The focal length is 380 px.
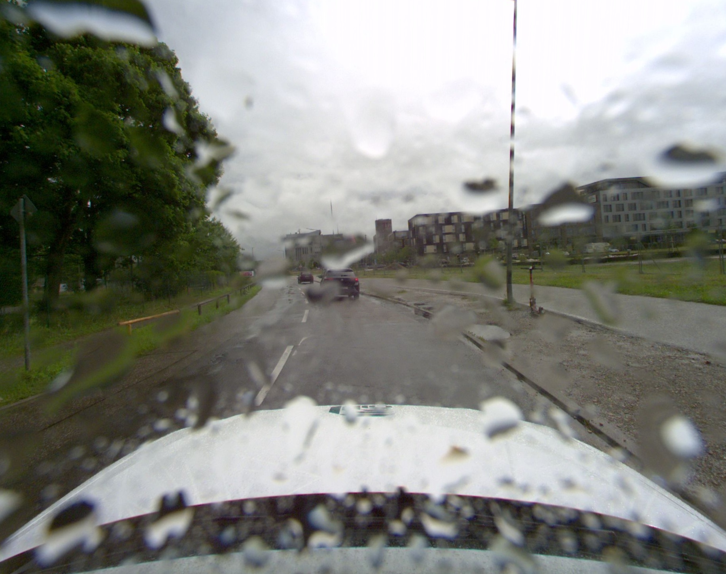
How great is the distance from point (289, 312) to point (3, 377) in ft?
26.8

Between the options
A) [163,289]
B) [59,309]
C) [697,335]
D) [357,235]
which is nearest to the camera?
[697,335]

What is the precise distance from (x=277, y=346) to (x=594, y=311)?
7127 mm

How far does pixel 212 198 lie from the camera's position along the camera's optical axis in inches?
765

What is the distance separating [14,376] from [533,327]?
948 centimetres

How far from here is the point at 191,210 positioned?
1577 centimetres

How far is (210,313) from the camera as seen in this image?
44.7 ft

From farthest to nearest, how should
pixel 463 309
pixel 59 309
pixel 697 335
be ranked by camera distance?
pixel 59 309, pixel 463 309, pixel 697 335

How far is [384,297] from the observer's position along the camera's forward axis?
61.1 ft

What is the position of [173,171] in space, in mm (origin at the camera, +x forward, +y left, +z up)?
(13461, 6883, 4115)

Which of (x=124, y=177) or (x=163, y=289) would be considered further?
(x=163, y=289)

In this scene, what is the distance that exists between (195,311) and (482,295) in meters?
11.6

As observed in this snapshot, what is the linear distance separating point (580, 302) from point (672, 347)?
5099mm

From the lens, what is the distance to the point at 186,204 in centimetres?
1421

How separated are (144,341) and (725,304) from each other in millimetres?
12737

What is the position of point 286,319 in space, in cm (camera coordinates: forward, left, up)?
(1179, 236, -95)

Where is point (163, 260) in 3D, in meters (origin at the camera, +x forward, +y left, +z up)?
(28.40, 15.00, 1.98)

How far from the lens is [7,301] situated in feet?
75.8

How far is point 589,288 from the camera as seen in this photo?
1309 centimetres

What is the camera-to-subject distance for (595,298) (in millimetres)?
11063

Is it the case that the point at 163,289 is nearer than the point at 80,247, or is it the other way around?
the point at 80,247

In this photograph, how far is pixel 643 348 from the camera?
5836 millimetres

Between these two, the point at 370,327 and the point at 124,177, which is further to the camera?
the point at 124,177
